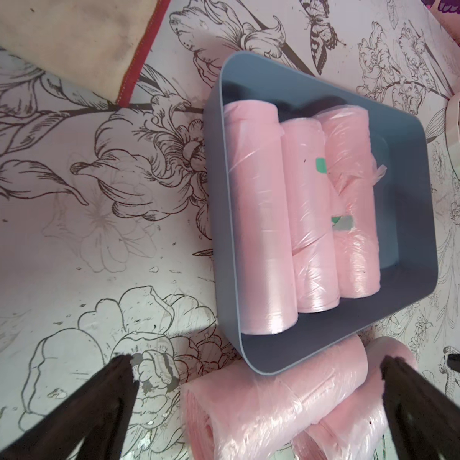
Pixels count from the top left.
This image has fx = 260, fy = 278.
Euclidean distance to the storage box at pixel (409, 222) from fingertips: 11.5in
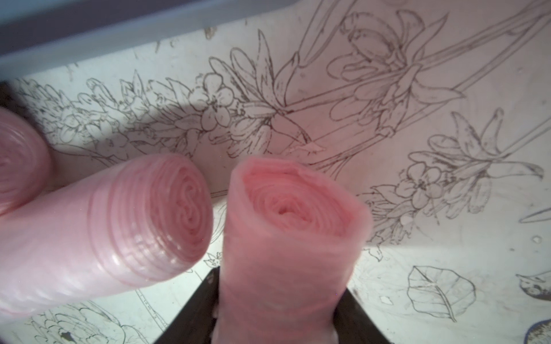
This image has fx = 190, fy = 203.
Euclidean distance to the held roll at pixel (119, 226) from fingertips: 2.7in
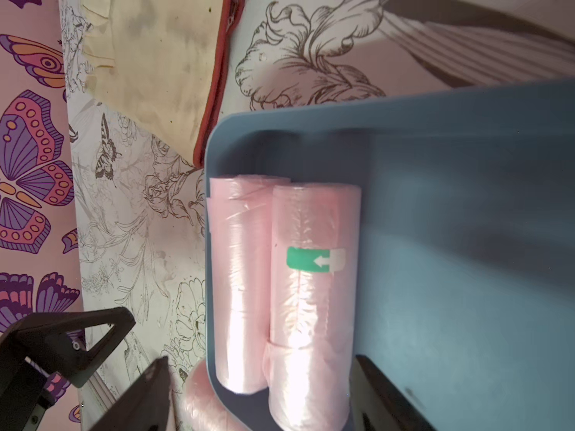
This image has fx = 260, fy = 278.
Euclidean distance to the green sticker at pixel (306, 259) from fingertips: 1.9in
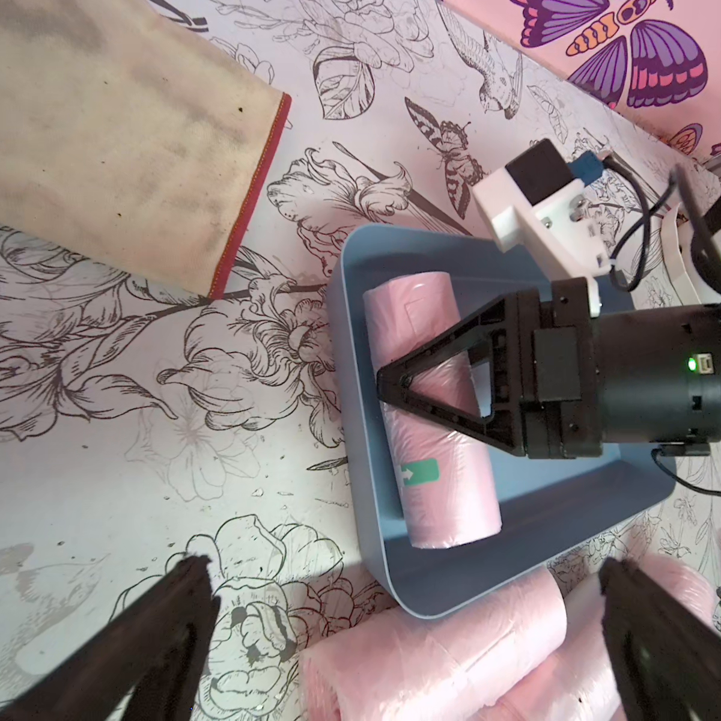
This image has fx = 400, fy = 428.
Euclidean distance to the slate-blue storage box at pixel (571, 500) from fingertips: 9.4in
